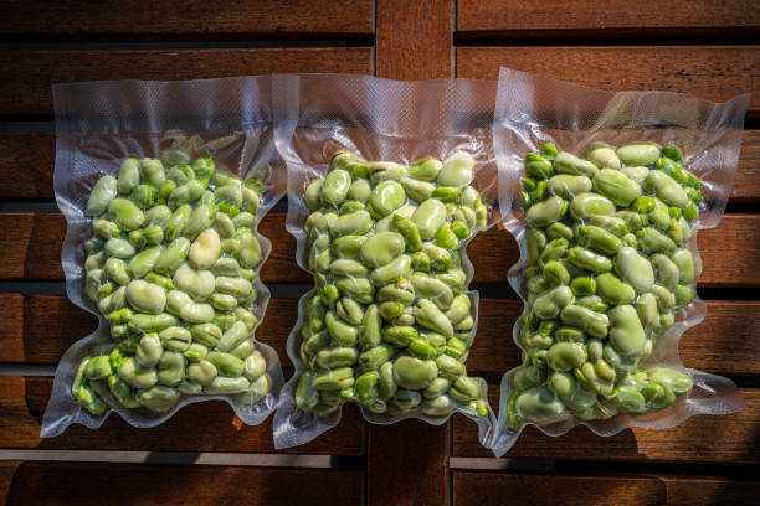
Question: Which object, the clear plastic bag near (616, 128) or the vacuum sealed plastic bag near (609, 251), has more distance to the camera?
Answer: clear plastic bag

Question: What's the 3D distance the clear plastic bag near (616, 128) to the dark brown wood plank near (635, 442), in millimeters? Leave out the unit.
Answer: 215

Question: Please report the distance between the lens and pixel (210, 350). Use millimeters. Leave out the unit.
Answer: 446

Question: Work out how far pixel (85, 390) is from the camera's viewpoint. Use millimeters. Leave out the unit.
Answer: 454

Question: If you stretched a string from pixel (85, 390) straight to the vacuum sealed plastic bag near (609, 251), how long would it be, in millimeters? Leave out the unit.
Answer: 328

Question: What's the camera's distance to the dark brown wood plank near (635, 442), in millimeters? Leave out the unit.
Answer: 504

Question: i need the depth for pixel (677, 382)
Use millimeters. Leave out the unit.
Answer: 446

